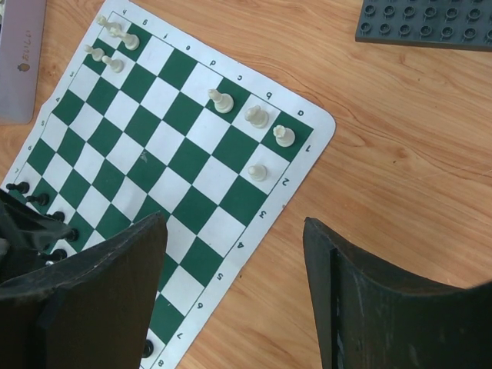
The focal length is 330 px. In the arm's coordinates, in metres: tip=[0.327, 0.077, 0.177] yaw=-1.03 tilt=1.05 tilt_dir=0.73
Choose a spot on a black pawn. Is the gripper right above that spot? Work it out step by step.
Black pawn: pixel (22, 187)
Going straight down, the gripper lands at: (295, 226)
Offset right in the picture ≈ -0.346 m
Offset up in the picture ≈ 0.049 m
Picture right, in the arm's axes = (cos(yaw), sin(yaw)) = (cos(-1.03), sin(-1.03)) = (0.515, -0.857)
Picture up, in the arm's axes = (-sin(yaw), cos(yaw)) = (0.857, 0.515)
Move = offset right × picture right + offset up × picture up = -0.346 × (0.515, -0.857) + 0.049 × (0.857, 0.515) = (-0.136, 0.322) m
Target = tip + move = (0.327, 0.077) + (-0.136, 0.322) = (0.191, 0.399) m
Distance to move = √((-0.136)² + 0.322²) = 0.350 m
Lined up (within 0.02 m)? 0.350 ≥ 0.02, so no
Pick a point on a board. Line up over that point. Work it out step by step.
Board: pixel (133, 153)
Going straight down, the gripper lands at: (295, 226)
Offset right in the picture ≈ -0.181 m
Offset up in the picture ≈ 0.082 m
Picture right, in the arm's axes = (cos(yaw), sin(yaw)) = (cos(-1.03), sin(-1.03)) = (0.515, -0.857)
Picture up, in the arm's axes = (-sin(yaw), cos(yaw)) = (0.857, 0.515)
Move = offset right × picture right + offset up × picture up = -0.181 × (0.515, -0.857) + 0.082 × (0.857, 0.515) = (-0.023, 0.197) m
Target = tip + move = (0.327, 0.077) + (-0.023, 0.197) = (0.304, 0.274) m
Distance to move = √((-0.023)² + 0.197²) = 0.198 m
Lined up to begin with (within 0.02 m)? 0.198 ≥ 0.02, so no
